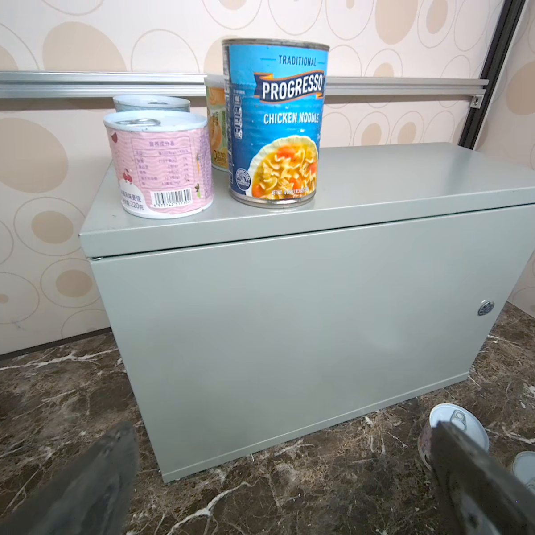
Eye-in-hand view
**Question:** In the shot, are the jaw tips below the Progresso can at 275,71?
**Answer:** Yes.

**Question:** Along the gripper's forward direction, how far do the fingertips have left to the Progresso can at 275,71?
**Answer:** Still 181 mm.

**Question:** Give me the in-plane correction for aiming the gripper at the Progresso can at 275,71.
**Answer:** Move the gripper 4 mm left and 109 mm up.

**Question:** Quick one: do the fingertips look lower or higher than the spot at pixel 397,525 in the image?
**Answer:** The fingertips are higher in the image.

